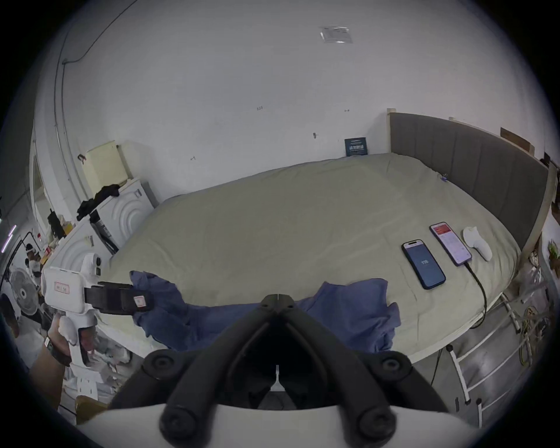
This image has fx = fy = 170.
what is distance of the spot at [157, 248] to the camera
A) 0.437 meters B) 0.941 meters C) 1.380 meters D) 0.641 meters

D) 0.641 meters

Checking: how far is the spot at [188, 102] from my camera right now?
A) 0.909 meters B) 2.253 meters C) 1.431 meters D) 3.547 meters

A) 0.909 meters

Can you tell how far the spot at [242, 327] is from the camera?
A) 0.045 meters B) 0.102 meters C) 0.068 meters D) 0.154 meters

C) 0.068 meters

